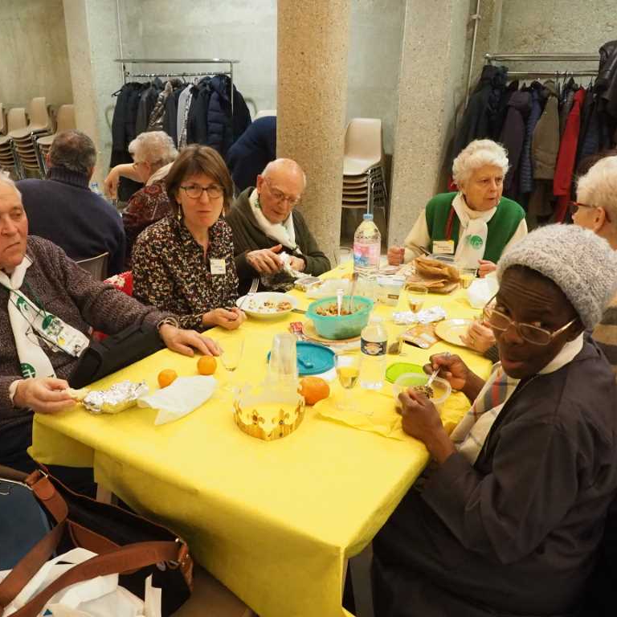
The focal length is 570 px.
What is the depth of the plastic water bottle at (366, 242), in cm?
293.9
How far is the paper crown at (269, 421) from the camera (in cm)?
152.7
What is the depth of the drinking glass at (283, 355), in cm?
169.3
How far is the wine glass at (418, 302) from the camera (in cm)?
264.8
